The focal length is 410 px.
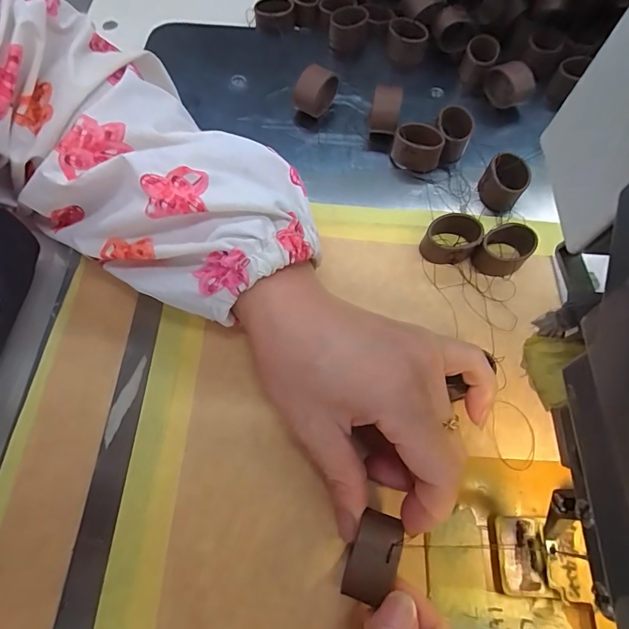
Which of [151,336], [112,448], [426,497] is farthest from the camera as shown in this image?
[151,336]

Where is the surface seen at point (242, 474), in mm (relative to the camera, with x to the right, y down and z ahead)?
(-33, 74, 188)

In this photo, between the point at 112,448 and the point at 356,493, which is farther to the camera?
the point at 112,448

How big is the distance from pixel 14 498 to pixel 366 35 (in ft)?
1.21

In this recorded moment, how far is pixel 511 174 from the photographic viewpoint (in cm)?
24.5

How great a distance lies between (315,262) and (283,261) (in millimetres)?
31

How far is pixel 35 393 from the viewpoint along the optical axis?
0.665 feet

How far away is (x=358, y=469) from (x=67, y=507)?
131 millimetres

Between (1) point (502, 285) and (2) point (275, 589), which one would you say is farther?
(1) point (502, 285)

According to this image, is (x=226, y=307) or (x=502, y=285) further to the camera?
(x=502, y=285)

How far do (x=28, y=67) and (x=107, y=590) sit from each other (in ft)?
0.76

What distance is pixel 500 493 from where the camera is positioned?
18.9 cm

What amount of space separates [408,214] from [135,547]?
0.22 metres

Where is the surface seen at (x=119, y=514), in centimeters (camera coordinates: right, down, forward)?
(-8.5, 8.8, 17.9)

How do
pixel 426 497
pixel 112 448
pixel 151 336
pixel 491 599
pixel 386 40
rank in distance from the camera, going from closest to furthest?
pixel 426 497 < pixel 491 599 < pixel 112 448 < pixel 151 336 < pixel 386 40

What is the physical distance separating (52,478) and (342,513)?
133 mm

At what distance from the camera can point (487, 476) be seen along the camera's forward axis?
0.19 metres

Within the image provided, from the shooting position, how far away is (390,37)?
30.5 centimetres

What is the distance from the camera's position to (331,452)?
17.1cm

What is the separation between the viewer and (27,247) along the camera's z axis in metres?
0.21

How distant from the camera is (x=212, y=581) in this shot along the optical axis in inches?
6.83

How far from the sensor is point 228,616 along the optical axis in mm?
168

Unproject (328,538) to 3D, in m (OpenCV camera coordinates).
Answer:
(0.006, 0.099, 0.180)
